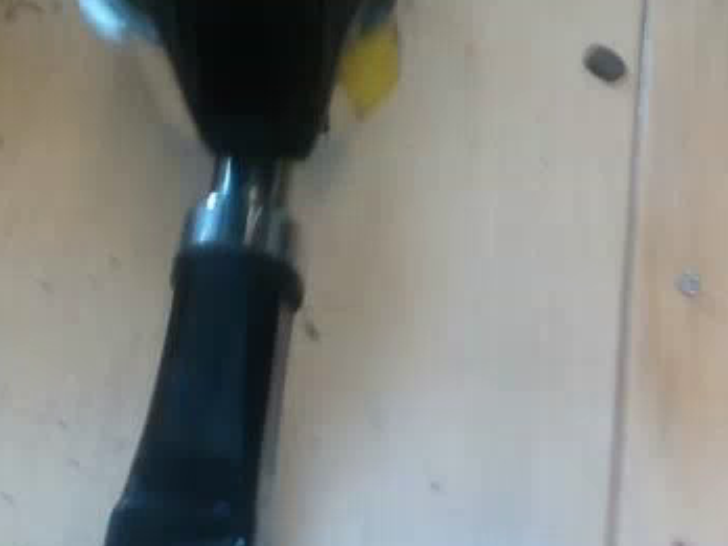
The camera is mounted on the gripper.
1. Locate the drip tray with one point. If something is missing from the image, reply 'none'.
none
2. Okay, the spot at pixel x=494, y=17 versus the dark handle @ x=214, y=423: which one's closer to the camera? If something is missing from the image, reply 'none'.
the dark handle @ x=214, y=423
